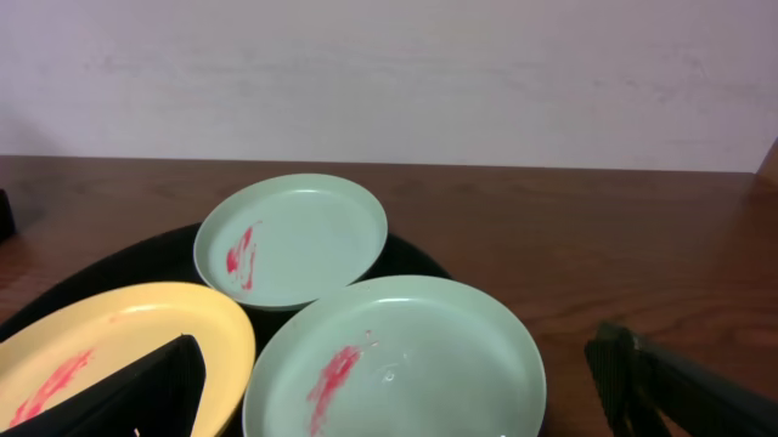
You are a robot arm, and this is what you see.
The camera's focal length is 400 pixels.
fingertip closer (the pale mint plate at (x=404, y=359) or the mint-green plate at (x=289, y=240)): the pale mint plate
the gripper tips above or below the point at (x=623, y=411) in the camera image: above
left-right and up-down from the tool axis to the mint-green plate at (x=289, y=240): left 9.7 cm; down 11.3 cm
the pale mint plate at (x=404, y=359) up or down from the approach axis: down
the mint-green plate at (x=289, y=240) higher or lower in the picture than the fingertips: higher
